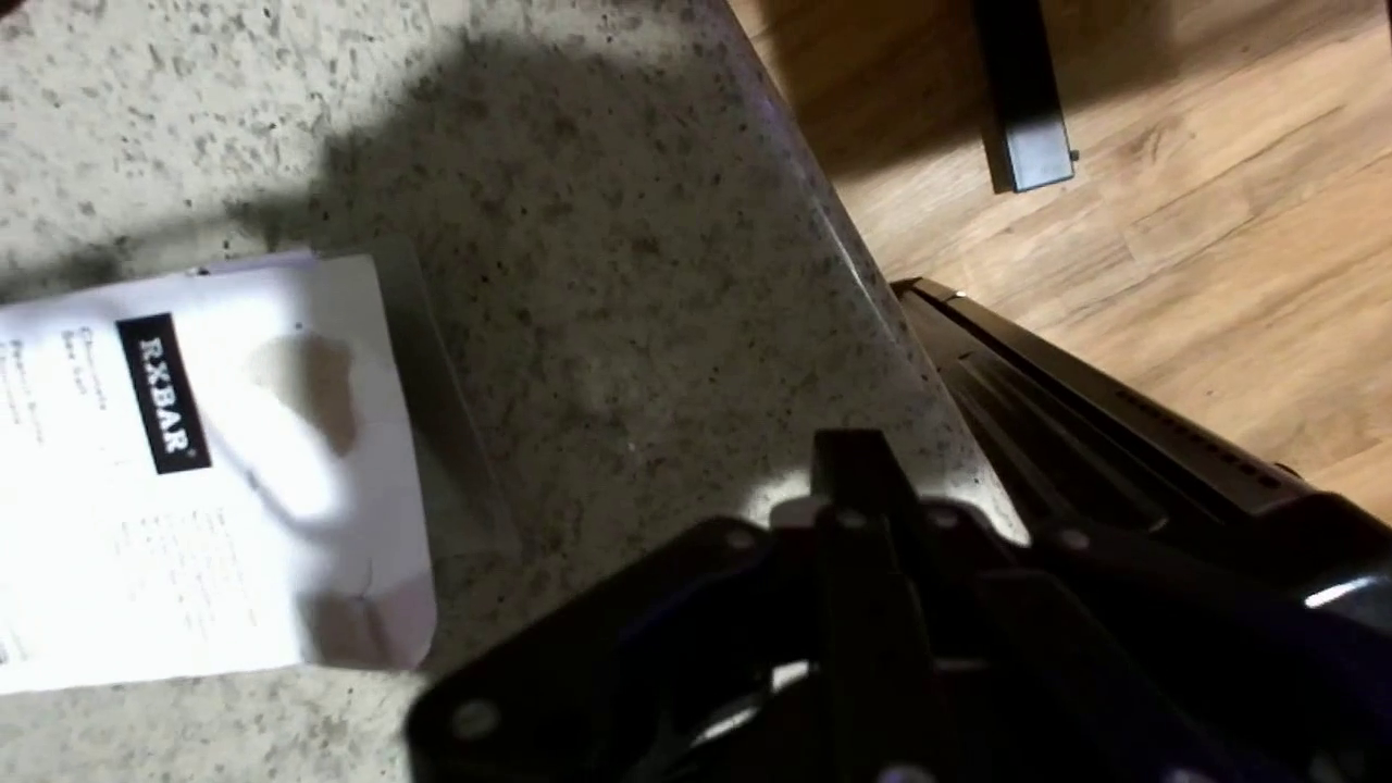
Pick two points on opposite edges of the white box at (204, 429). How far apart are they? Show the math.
Actual size ≈ 12.7 cm
Edge pixels: (195, 270), (219, 673)
Size in pixels = sqrt((219 - 195)^2 + (673 - 270)^2) = 404 px
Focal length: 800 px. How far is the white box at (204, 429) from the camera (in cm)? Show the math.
Depth = focal length * actual size / size in pixels = 800 * 12.7 / 404 = 25.1 cm
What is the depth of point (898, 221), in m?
1.10
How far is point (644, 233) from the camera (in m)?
0.27
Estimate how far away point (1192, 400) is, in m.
1.11
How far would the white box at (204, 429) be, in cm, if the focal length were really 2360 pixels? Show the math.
Depth = focal length * actual size / size in pixels = 2360 * 12.7 / 404 = 74.2 cm
